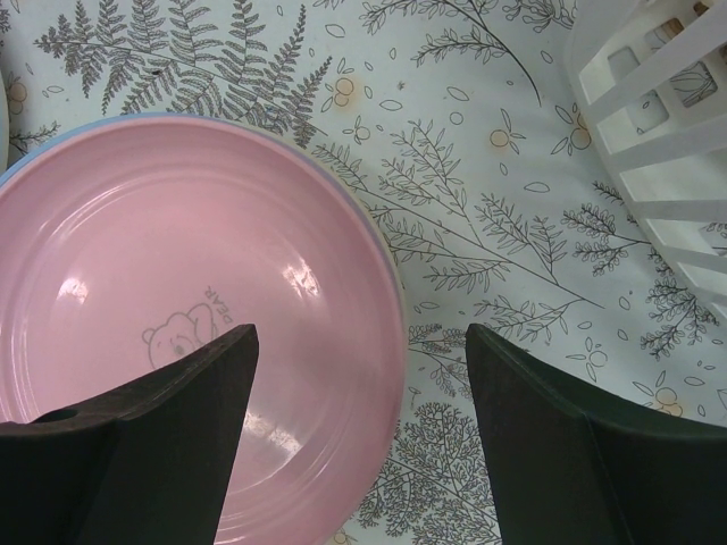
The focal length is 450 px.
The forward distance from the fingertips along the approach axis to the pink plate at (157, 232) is 0.065 metres.
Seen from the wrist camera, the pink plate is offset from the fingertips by 0.093 metres left.
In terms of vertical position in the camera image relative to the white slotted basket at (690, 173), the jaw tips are further down.
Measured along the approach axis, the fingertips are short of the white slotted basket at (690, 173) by 0.083 metres.
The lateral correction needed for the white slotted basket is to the right.
